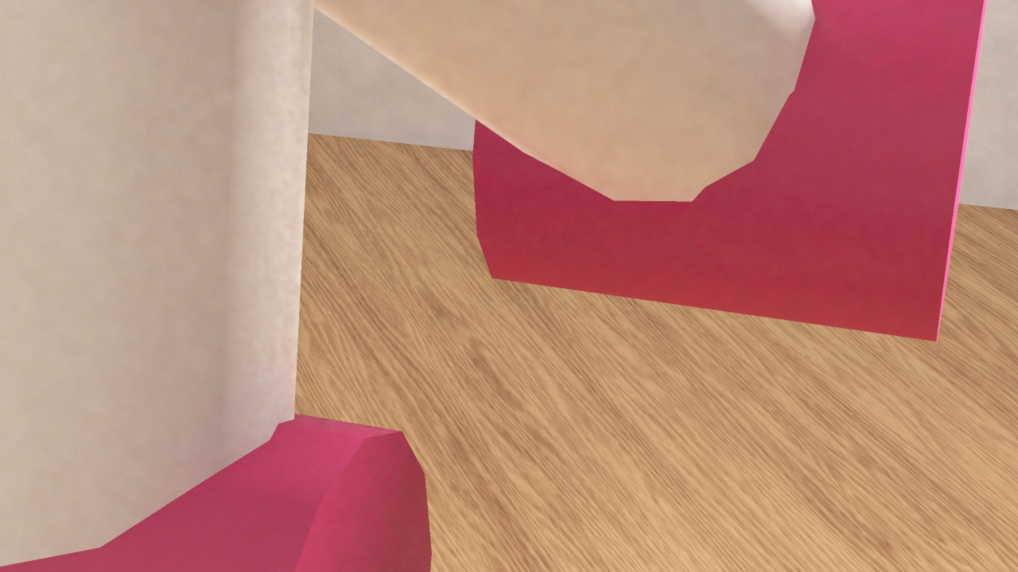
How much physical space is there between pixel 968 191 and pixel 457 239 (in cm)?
75.2

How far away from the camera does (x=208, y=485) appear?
31.0cm

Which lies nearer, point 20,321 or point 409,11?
point 20,321

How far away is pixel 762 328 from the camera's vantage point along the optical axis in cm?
232.6

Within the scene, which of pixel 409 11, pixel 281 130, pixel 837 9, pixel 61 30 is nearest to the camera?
pixel 61 30

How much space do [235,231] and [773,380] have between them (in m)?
1.932

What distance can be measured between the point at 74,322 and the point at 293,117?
51mm

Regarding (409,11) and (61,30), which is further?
(409,11)

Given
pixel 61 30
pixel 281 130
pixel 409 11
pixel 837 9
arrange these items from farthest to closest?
pixel 837 9 → pixel 409 11 → pixel 281 130 → pixel 61 30

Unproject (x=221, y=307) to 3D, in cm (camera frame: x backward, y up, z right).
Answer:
(-30.6, -0.3, -4.7)

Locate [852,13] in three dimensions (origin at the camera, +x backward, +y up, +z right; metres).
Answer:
(-0.406, 0.059, 0.074)

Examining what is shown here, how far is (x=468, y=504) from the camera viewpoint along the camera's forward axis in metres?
1.934

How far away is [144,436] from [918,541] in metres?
1.676

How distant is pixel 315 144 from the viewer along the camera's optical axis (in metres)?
2.859

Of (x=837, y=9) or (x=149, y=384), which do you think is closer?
(x=149, y=384)

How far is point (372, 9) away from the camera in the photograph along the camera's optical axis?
350 millimetres

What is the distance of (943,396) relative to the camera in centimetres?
217.6

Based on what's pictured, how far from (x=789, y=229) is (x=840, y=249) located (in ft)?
0.039

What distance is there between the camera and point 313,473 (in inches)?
12.37

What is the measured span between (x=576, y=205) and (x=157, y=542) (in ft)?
0.504

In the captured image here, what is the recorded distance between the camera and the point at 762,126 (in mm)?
405

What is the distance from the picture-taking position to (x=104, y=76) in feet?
0.933

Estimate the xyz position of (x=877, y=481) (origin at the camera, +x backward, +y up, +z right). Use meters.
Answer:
(-1.999, -0.208, 0.393)
